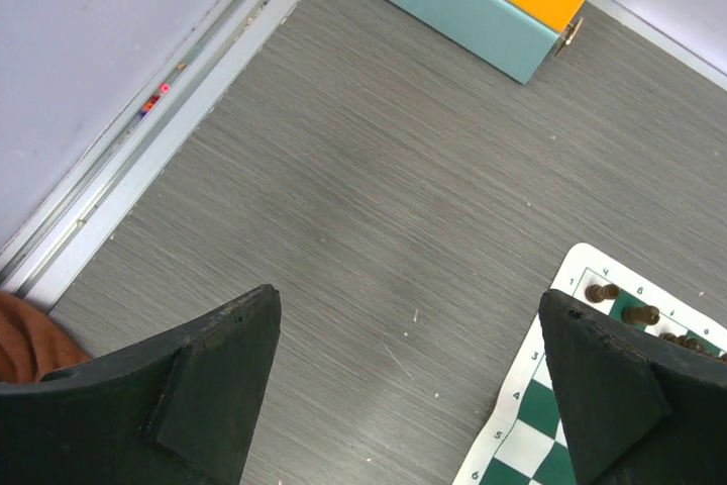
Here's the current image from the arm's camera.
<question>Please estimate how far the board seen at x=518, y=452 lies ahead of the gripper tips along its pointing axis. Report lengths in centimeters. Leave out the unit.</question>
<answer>1.7</answer>
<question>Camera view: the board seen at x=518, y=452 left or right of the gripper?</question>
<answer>right</answer>
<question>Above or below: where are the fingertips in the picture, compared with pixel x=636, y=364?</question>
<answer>above</answer>
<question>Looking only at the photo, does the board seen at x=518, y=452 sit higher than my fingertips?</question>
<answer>no</answer>
